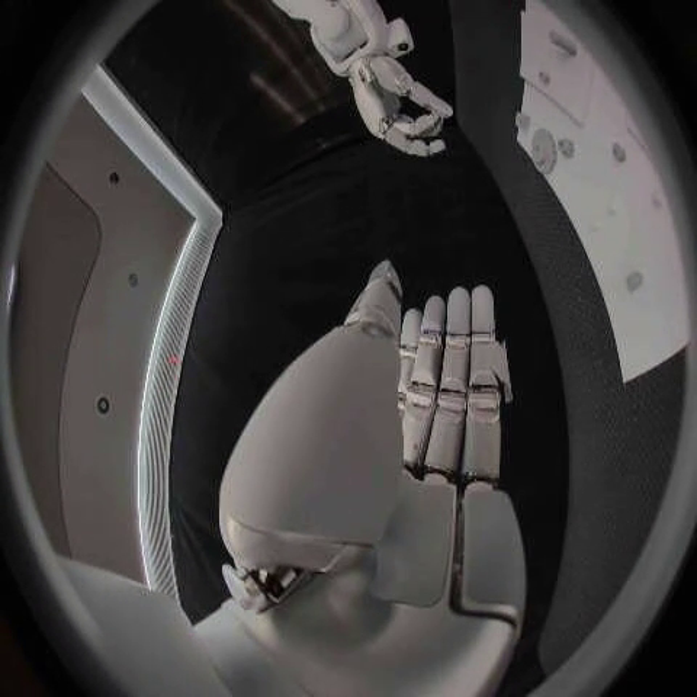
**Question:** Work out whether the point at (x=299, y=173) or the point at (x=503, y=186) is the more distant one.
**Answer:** The point at (x=299, y=173).

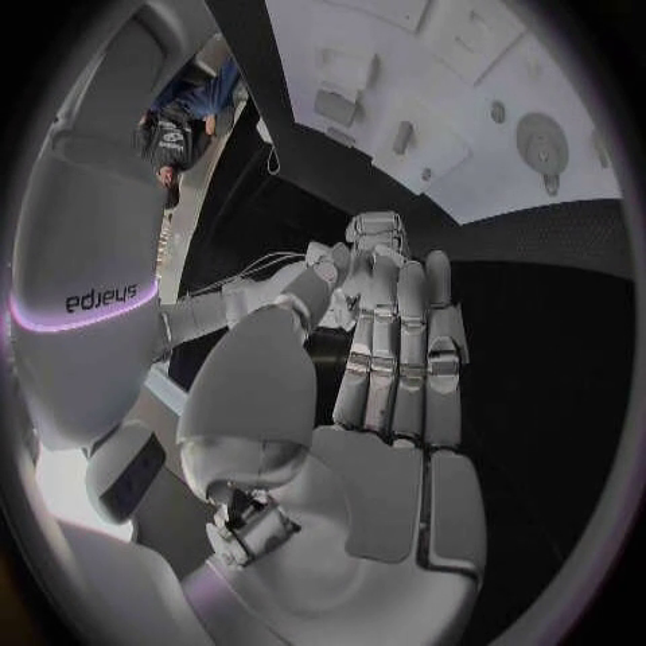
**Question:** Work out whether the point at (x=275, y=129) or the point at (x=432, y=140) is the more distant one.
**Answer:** The point at (x=275, y=129).

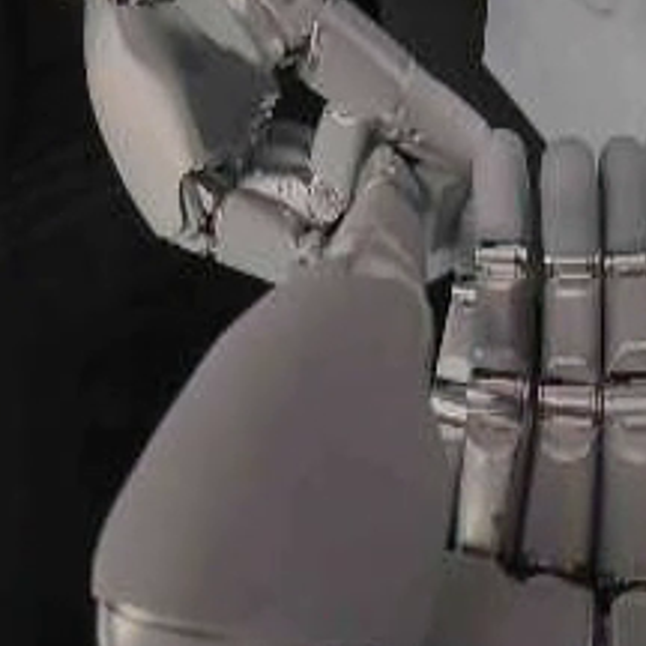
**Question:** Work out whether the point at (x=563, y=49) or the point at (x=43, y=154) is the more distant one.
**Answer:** The point at (x=43, y=154).

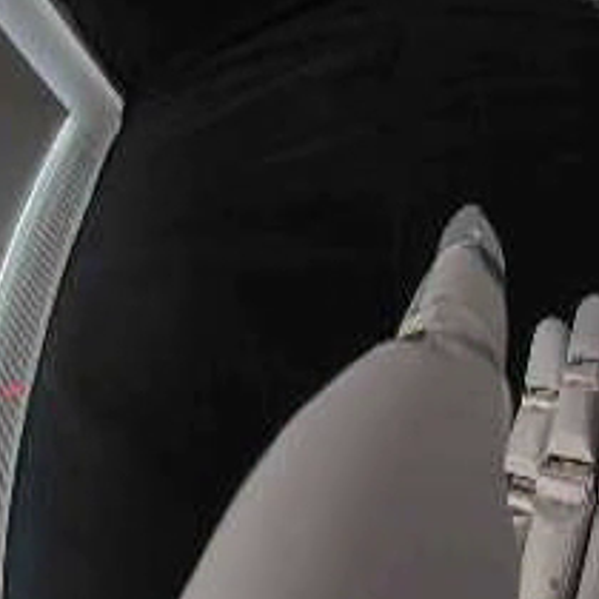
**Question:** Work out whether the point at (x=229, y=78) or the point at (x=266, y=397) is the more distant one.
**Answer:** The point at (x=229, y=78).

